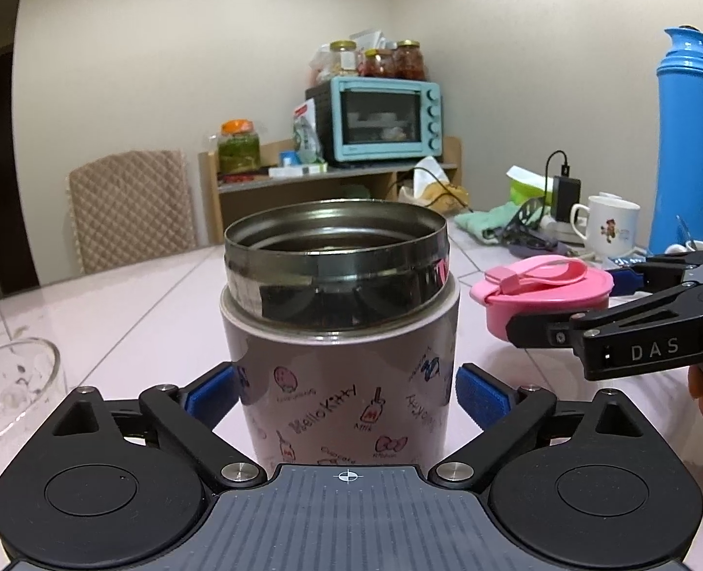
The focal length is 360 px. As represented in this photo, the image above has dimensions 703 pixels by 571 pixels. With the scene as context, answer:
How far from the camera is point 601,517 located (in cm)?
4.1

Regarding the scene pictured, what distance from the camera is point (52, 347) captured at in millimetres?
123

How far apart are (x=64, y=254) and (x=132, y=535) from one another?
143.0cm

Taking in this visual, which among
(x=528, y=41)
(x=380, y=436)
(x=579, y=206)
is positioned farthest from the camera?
(x=528, y=41)

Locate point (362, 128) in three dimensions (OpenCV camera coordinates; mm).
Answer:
(40, -531, 1167)

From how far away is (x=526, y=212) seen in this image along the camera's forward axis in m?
0.463

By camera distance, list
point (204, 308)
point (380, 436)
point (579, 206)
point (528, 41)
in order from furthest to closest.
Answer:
point (528, 41) > point (579, 206) > point (204, 308) > point (380, 436)

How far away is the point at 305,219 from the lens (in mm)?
127

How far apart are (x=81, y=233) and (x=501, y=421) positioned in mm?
1238

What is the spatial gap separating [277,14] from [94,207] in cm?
97.6

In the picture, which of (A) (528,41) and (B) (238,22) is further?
(B) (238,22)

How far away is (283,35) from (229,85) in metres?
0.295

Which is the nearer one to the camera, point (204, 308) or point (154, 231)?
point (204, 308)

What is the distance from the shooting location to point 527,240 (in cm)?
47.1

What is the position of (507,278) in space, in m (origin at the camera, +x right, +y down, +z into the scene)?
(0.088, -0.004, 0.195)

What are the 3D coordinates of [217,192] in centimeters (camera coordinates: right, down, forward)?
(-35.9, -24.8, 91.7)

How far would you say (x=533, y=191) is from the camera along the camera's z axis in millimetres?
557

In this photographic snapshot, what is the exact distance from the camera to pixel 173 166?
41.02 inches

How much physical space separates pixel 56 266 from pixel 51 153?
0.418 m

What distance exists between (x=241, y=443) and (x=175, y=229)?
105.6 cm

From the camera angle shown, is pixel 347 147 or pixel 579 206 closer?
pixel 579 206

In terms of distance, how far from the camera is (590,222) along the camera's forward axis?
42.4 cm

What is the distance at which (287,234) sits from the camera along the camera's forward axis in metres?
0.123
